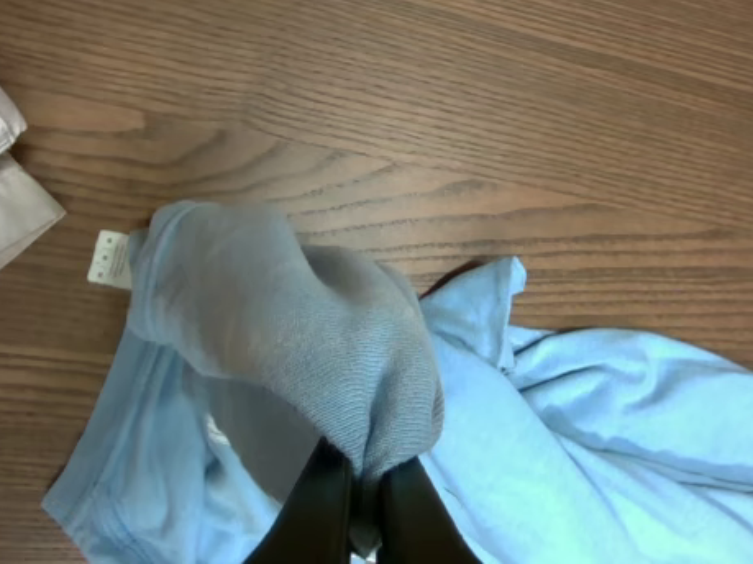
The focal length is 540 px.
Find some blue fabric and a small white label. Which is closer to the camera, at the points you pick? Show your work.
Blue fabric: pixel (625, 451), depth ≈ 33.2 cm
Small white label: pixel (109, 269), depth ≈ 26.4 cm
Compare the depths: 26.4 < 33.2
Closer to the camera: small white label
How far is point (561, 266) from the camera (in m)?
0.33
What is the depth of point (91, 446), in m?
0.26
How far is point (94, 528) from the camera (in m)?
0.26
